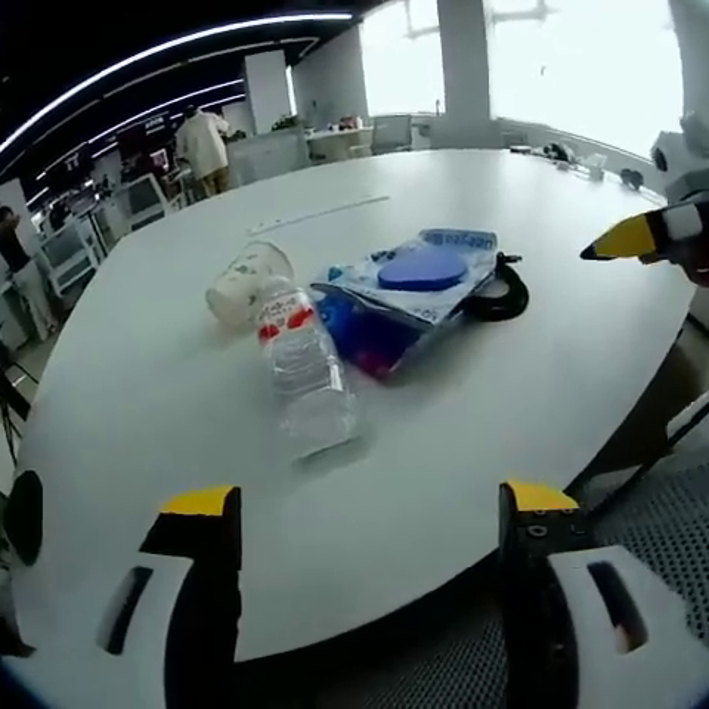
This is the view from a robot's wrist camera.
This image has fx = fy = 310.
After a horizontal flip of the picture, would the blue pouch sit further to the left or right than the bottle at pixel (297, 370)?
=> Left.
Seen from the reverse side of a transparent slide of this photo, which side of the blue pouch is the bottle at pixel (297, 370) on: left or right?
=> Right.
